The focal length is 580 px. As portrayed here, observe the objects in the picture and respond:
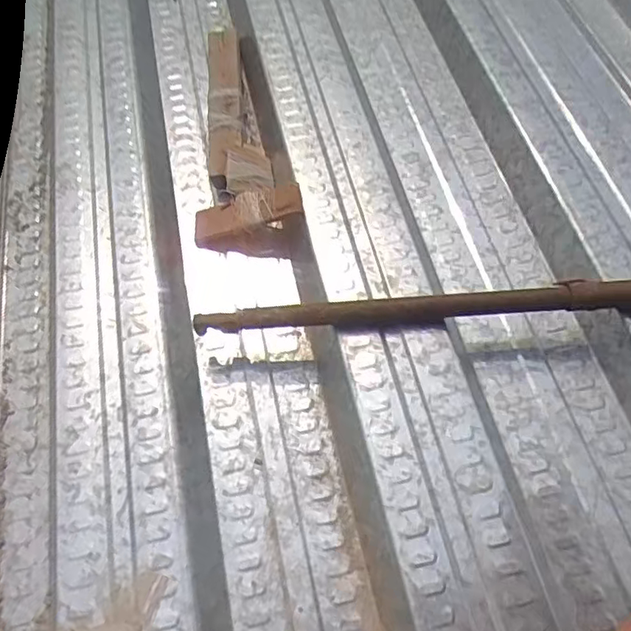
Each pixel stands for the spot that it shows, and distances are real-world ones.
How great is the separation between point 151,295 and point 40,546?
0.985ft

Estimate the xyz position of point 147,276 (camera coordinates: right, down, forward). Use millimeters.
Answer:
(-210, -48, 724)

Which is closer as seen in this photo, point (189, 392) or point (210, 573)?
point (210, 573)

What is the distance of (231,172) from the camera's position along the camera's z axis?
2.677 feet

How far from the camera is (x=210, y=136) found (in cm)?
88.2

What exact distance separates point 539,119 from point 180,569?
73.1cm

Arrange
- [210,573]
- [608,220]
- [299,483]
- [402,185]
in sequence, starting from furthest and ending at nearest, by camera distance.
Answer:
1. [402,185]
2. [608,220]
3. [299,483]
4. [210,573]

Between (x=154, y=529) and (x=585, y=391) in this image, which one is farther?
(x=585, y=391)

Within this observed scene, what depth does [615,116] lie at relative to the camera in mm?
844

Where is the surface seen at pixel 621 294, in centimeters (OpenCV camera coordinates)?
(34.1, -2.3, 64.7)

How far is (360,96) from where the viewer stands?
88.8 centimetres

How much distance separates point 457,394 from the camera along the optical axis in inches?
24.74

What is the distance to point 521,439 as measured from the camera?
0.653m

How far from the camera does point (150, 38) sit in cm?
102.0

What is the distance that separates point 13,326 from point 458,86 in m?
0.738

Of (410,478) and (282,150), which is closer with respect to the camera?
(410,478)

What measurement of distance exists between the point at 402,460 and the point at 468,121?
1.820 feet

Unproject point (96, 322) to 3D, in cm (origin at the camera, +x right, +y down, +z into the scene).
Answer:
(-26.3, 0.8, 69.8)

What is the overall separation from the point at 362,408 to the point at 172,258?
33.6 cm

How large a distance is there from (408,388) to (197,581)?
0.288m

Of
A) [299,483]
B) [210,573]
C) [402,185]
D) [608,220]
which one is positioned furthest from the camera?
[402,185]

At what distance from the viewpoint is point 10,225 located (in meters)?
0.837

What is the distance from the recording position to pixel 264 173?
2.750ft
